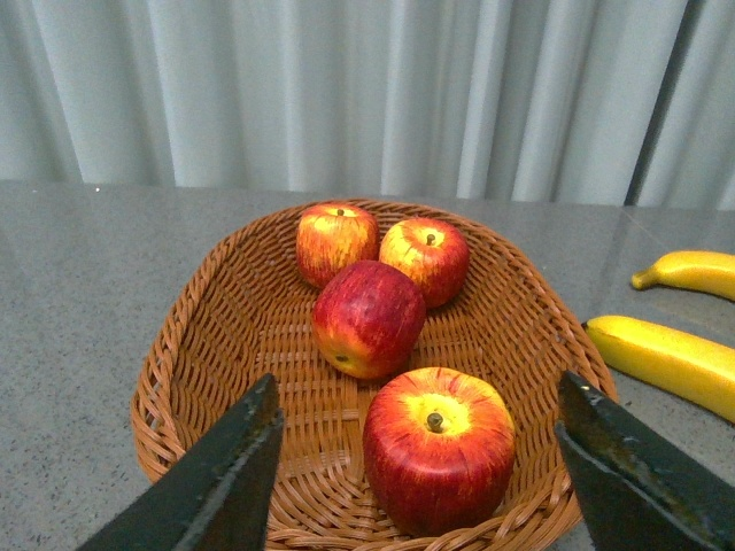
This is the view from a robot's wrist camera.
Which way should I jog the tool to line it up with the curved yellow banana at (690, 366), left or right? Right.
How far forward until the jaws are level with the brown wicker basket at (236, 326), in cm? 18.3 cm.
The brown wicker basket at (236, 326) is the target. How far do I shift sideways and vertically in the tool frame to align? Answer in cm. 9.9 cm left, 11.6 cm down.
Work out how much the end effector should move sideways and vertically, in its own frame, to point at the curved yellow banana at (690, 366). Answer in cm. 20.5 cm right, 12.9 cm down.
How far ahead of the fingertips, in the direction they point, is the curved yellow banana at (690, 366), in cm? 15.4 cm.
